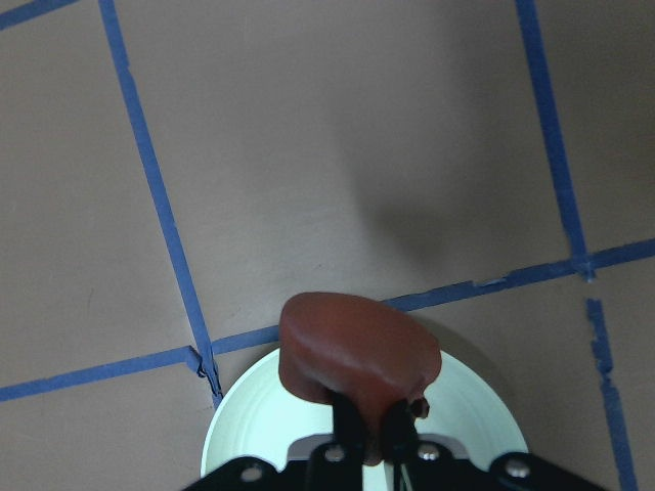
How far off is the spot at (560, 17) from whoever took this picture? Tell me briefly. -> About 0.262 m from the camera.
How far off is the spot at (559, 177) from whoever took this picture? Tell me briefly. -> About 0.272 m from the camera.
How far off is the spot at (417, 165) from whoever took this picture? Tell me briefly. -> About 0.281 m from the camera.
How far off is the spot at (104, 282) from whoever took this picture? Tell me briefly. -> About 0.316 m from the camera.
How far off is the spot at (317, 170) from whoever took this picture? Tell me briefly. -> About 0.289 m from the camera.
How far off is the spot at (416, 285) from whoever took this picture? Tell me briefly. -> About 0.289 m from the camera.
